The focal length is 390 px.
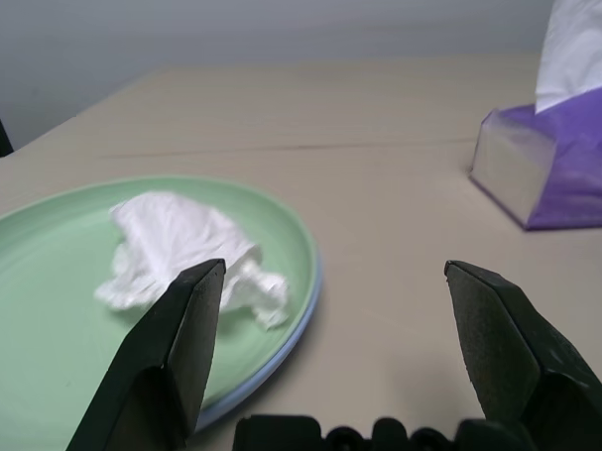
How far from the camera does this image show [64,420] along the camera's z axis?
0.455ft

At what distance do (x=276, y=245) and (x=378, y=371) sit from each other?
3.42 inches

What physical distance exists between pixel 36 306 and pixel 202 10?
1221mm

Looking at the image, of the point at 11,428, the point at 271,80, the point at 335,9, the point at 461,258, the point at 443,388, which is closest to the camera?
the point at 11,428

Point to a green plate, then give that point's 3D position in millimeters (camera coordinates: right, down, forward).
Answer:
(41,316), at (-126, 44, 186)

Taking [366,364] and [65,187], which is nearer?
[366,364]

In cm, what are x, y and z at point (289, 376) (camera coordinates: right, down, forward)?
(-0.5, 6.5, 16.7)

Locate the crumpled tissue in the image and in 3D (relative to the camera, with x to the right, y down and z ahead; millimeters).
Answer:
[184,250], at (-55, 12, 185)

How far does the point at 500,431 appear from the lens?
54mm

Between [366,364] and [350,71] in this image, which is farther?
[350,71]

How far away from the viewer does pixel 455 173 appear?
34.2 cm

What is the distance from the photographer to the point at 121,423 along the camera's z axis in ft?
0.21

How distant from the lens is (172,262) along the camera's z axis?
182 millimetres

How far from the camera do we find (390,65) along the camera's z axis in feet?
2.70

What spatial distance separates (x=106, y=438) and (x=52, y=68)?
1.55 meters

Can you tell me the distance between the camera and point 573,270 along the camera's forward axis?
222 millimetres

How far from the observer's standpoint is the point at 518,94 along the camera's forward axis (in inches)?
22.50

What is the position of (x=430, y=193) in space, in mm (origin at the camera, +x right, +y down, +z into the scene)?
(103, -25, 311)

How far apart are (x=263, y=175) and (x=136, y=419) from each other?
296 mm
